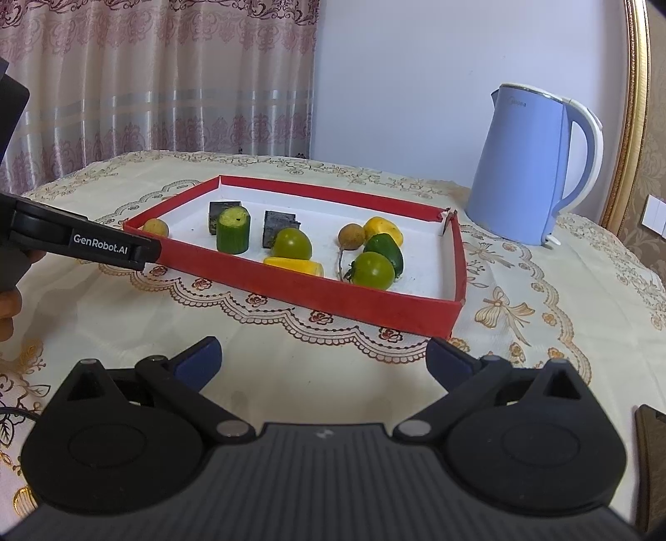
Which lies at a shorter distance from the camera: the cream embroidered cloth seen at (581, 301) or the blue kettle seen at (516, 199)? the cream embroidered cloth
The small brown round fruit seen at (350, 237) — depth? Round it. about 31 centimetres
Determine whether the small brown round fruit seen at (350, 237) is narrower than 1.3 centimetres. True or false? false
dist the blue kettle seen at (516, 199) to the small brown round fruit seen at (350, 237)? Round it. about 27 centimetres
